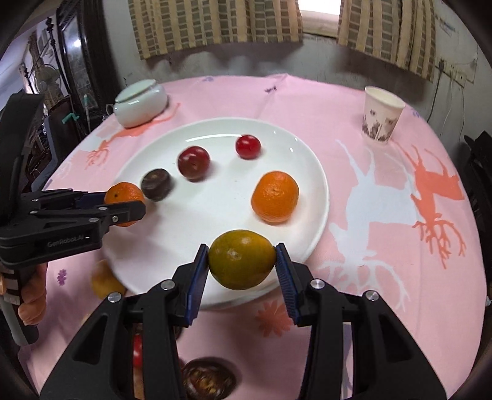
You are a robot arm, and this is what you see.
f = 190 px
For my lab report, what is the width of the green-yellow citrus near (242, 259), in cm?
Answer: 3.9cm
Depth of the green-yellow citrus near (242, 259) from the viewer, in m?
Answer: 0.102m
